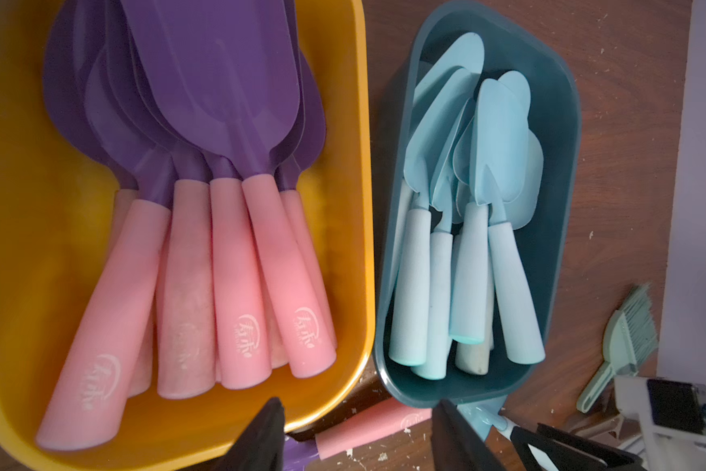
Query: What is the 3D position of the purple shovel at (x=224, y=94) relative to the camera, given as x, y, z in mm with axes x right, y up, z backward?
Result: -64, 66, -134
